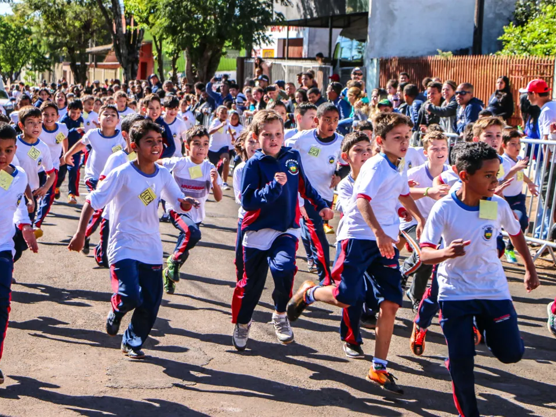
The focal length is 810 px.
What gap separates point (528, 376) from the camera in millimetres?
6009

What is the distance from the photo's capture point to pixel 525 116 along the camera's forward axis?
14.3 m

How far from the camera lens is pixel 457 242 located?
4571mm

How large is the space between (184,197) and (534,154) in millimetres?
6358

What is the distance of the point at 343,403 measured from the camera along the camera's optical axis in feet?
17.5

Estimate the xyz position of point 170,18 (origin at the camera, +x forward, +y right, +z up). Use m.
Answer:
(27.65, -3.66, 6.48)

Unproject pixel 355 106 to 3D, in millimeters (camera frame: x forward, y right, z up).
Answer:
(12449, 1190, 1562)

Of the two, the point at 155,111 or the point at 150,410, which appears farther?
the point at 155,111

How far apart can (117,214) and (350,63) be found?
73.2ft

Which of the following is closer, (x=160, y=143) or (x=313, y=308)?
(x=160, y=143)

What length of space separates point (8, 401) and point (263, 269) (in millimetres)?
2152

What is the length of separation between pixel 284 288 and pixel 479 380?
159 cm

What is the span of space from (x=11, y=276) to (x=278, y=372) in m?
2.00

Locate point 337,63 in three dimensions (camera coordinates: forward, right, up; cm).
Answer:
(2724, 200, 483)

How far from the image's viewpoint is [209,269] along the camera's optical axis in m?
9.44

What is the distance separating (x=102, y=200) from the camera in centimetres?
593

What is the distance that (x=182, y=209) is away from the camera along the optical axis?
6.17 m

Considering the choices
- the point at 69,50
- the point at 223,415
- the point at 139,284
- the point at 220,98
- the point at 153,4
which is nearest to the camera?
the point at 223,415

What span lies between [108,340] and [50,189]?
13.9 ft

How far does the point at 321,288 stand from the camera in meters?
6.10

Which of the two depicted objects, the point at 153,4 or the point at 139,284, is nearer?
the point at 139,284

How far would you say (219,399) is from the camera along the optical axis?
531cm

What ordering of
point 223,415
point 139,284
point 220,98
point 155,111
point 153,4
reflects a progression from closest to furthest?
1. point 223,415
2. point 139,284
3. point 155,111
4. point 220,98
5. point 153,4
